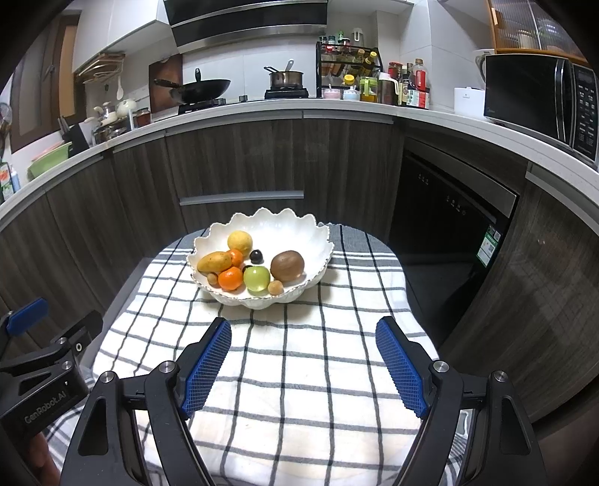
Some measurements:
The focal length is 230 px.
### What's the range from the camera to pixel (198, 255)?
0.432 m

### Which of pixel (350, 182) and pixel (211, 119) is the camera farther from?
Pixel (350, 182)

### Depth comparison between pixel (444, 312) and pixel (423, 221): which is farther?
Pixel (423, 221)

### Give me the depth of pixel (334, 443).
0.207 m

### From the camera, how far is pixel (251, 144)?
0.812 m

